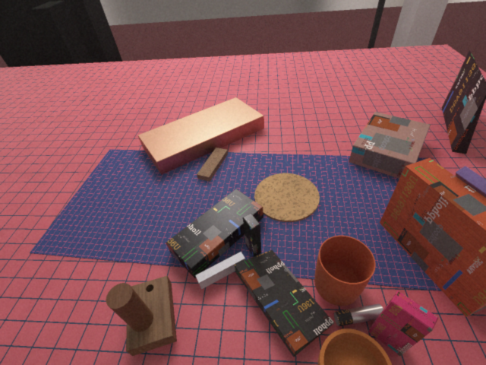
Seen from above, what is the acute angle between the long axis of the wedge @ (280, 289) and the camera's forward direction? ~29°
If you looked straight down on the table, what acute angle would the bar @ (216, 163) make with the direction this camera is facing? ~25°
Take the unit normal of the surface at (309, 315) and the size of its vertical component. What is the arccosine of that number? ~20°
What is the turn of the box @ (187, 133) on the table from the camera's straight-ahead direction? ~60°
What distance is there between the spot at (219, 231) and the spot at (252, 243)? ~2.0 inches
